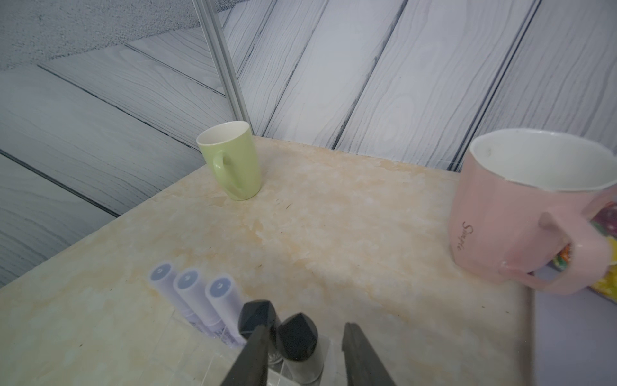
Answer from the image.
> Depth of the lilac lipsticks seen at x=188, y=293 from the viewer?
123 mm
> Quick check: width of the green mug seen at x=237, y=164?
68 mm
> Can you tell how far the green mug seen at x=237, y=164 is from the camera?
311 mm
